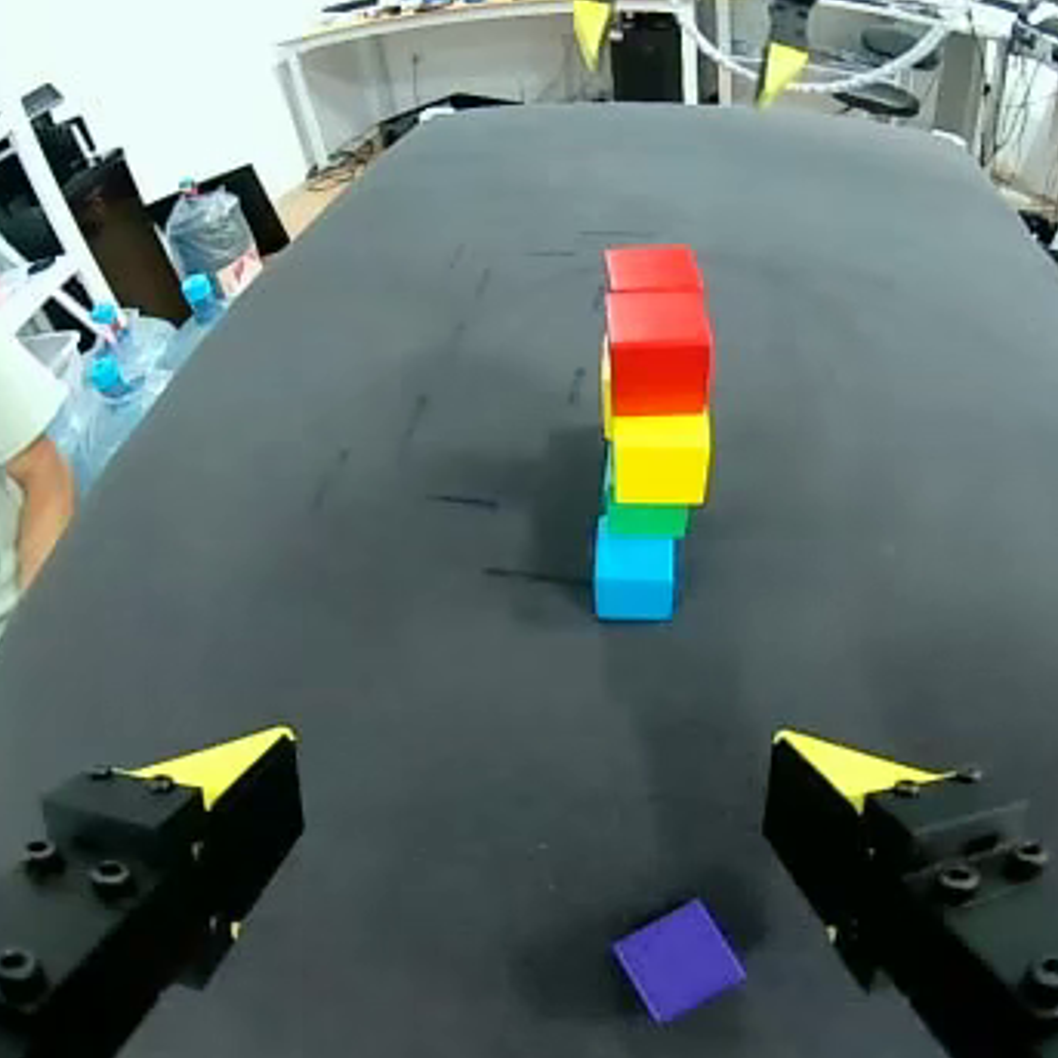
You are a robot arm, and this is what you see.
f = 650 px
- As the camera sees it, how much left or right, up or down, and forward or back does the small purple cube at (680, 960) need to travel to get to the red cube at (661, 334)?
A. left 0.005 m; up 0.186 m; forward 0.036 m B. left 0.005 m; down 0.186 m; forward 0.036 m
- A
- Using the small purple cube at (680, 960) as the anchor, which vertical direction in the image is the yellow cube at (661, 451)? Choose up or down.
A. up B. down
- A
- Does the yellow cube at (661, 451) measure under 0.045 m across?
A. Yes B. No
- A
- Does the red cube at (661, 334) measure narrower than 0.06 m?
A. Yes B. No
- A
